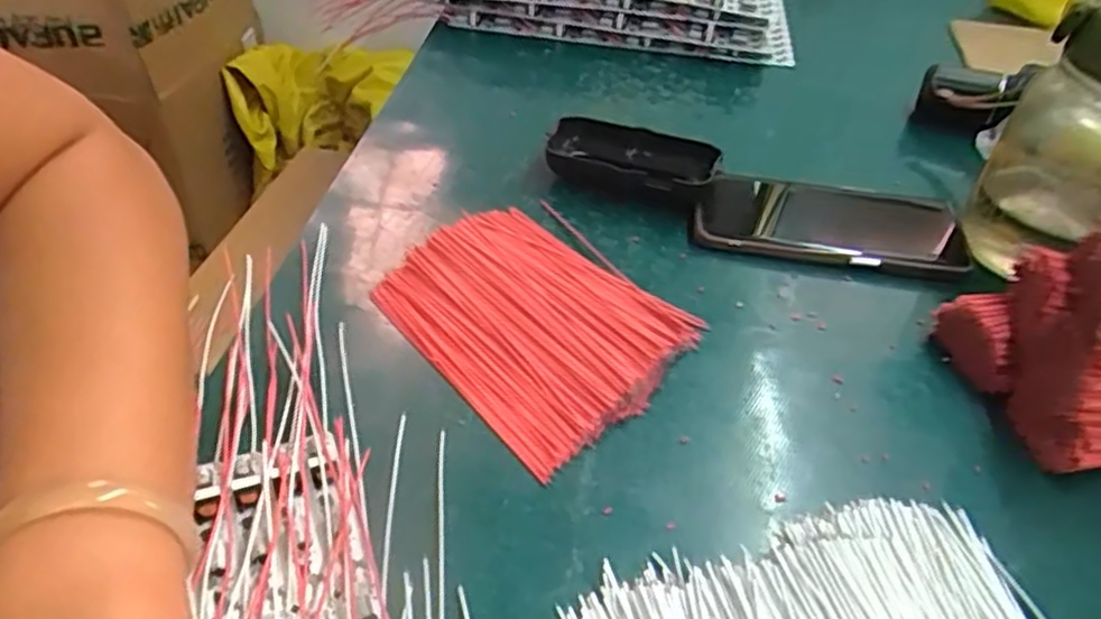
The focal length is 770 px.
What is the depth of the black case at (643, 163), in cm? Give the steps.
Endpoints: (546, 141), (711, 180)
True size ~ 11.1 cm
Size in pixels = sqrt((711 - 546)**2 + (180 - 141)**2) = 170 px
Depth = focal length * true size / size in pixels = 770 * 11.1 / 170 = 50.3 cm
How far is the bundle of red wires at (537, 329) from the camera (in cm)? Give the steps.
Endpoints: (455, 221), (637, 414)
True size ~ 13.7 cm
Size in pixels = sqrt((637 - 455)**2 + (414 - 221)**2) = 265 px
Depth = focal length * true size / size in pixels = 770 * 13.7 / 265 = 39.8 cm
